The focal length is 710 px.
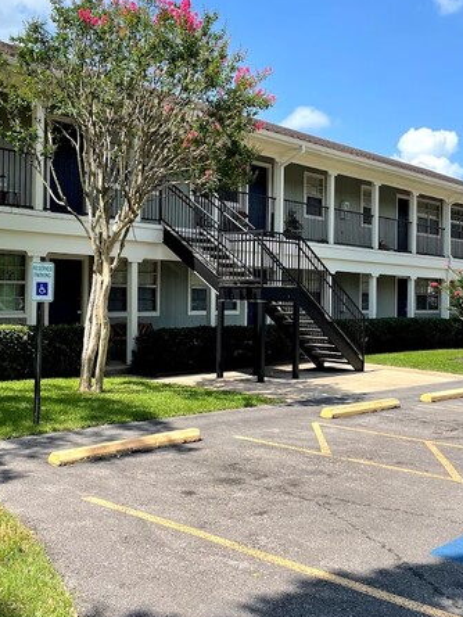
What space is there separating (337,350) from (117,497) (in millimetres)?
12246

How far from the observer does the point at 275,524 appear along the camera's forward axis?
18.7 feet

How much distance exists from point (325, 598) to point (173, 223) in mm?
14216

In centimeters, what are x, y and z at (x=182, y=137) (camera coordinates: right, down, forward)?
(-83, -288, 1192)

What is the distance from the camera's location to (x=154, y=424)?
9.84 m

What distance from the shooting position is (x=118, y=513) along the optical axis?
19.3 ft

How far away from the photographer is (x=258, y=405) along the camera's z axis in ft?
39.3

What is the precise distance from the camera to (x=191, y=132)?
38.9 feet

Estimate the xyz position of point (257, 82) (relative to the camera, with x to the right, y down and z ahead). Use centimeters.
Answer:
(45, -394, 1225)

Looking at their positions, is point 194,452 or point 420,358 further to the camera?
point 420,358

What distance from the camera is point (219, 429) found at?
980 centimetres

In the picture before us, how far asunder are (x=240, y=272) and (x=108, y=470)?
9330 millimetres

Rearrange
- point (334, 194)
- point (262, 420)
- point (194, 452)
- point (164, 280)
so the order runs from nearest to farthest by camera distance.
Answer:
point (194, 452) → point (262, 420) → point (164, 280) → point (334, 194)

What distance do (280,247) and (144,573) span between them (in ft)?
45.8

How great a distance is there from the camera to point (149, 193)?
12.4 m

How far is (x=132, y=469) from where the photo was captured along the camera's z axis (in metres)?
7.42

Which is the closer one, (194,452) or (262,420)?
(194,452)

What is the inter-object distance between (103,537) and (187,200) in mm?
13043

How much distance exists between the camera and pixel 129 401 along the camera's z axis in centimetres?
1134

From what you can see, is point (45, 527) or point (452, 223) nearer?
point (45, 527)

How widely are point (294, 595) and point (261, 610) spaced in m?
0.30

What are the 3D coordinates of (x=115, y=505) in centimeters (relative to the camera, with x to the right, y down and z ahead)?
(-98, 168, 612)

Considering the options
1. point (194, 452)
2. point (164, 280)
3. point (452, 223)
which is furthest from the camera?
point (452, 223)
